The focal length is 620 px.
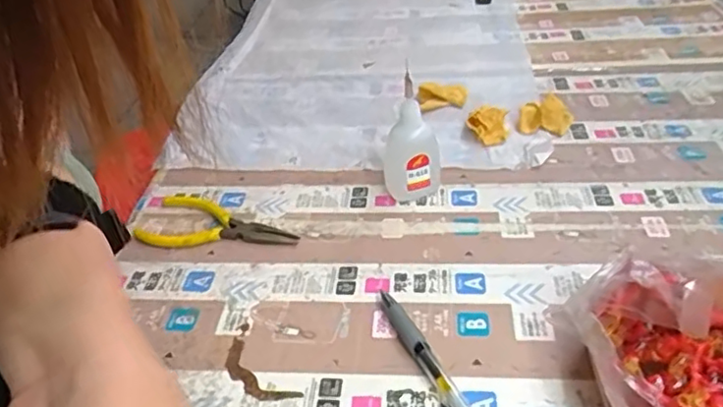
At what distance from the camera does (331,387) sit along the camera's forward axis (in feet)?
1.189

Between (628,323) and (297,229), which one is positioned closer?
(628,323)

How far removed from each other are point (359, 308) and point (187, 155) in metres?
0.256

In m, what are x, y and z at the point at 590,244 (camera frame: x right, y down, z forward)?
(0.165, 0.029, 0.447)

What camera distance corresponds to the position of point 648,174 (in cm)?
51.0

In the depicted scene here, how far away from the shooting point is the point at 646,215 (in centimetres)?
45.8

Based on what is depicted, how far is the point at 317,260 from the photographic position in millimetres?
456

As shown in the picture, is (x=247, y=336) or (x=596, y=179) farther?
(x=596, y=179)

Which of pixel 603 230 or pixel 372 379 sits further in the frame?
pixel 603 230

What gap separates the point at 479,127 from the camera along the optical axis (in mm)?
565

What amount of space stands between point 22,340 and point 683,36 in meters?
0.752

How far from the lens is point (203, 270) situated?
1.494 ft

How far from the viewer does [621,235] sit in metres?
0.451

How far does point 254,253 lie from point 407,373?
0.158 m

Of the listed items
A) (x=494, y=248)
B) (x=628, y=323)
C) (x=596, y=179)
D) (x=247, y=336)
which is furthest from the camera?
(x=596, y=179)

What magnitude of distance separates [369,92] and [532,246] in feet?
0.930

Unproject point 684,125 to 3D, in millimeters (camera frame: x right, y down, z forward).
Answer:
(287, -70, 554)

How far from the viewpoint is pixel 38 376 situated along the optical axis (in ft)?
0.625

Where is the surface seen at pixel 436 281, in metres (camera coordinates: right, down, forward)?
(0.052, 0.054, 0.427)

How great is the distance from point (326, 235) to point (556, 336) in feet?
0.604

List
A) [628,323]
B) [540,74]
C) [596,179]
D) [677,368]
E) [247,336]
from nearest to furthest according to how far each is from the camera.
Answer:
1. [677,368]
2. [628,323]
3. [247,336]
4. [596,179]
5. [540,74]

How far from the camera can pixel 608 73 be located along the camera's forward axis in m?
0.654

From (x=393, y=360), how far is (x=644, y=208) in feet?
0.771
